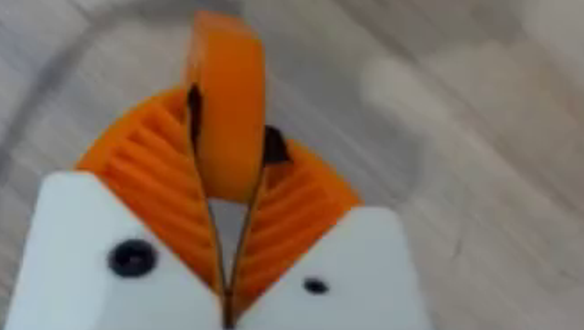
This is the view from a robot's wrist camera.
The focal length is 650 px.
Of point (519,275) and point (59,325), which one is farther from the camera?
point (519,275)
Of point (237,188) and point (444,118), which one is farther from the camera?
point (444,118)
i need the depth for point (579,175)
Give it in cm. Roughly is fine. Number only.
32
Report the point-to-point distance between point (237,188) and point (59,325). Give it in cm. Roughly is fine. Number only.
7
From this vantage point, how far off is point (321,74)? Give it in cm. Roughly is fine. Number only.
29
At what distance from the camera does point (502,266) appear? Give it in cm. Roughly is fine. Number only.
33
